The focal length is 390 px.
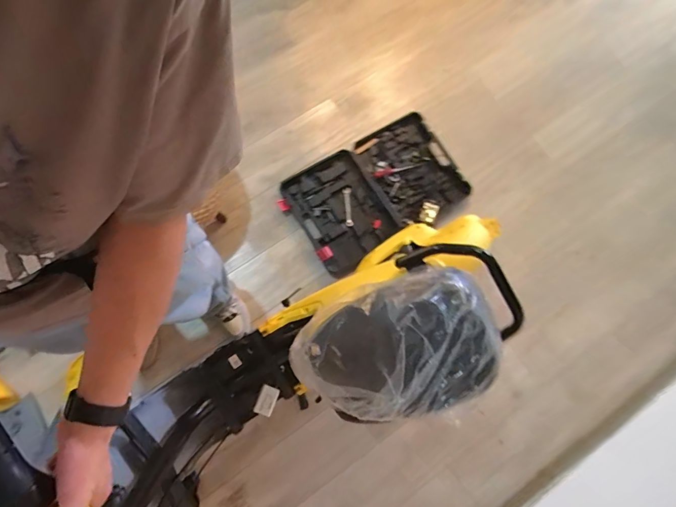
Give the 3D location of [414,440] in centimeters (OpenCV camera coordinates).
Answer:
(26.8, 66.7, 142.1)

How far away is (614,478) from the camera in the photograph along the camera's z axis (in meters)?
1.534

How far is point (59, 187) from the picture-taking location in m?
0.265

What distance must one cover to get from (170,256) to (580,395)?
4.743ft

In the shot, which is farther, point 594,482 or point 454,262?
point 594,482

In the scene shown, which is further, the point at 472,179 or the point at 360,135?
the point at 472,179

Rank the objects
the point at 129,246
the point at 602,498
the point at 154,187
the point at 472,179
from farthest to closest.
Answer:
the point at 472,179 > the point at 602,498 > the point at 129,246 > the point at 154,187

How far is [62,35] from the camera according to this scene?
19.2 cm

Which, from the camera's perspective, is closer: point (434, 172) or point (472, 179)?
point (434, 172)

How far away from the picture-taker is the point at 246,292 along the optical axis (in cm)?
142.9

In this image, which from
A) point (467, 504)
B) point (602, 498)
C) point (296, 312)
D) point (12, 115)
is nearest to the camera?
point (12, 115)

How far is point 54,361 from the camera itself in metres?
1.287

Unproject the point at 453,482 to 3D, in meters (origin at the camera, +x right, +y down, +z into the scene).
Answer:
(0.397, 0.798, 1.401)

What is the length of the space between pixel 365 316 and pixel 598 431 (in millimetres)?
1076

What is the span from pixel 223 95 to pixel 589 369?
5.977 feet

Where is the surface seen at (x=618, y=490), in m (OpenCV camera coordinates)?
(1.024, 0.868, 1.515)

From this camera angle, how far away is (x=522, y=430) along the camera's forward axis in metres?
1.394

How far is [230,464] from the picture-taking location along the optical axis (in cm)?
124.5

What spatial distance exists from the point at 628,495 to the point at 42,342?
1933 millimetres

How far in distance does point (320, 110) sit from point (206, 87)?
1416mm

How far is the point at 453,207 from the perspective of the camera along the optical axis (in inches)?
61.61

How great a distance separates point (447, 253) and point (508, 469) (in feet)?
3.146

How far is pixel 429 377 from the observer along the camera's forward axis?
0.712m
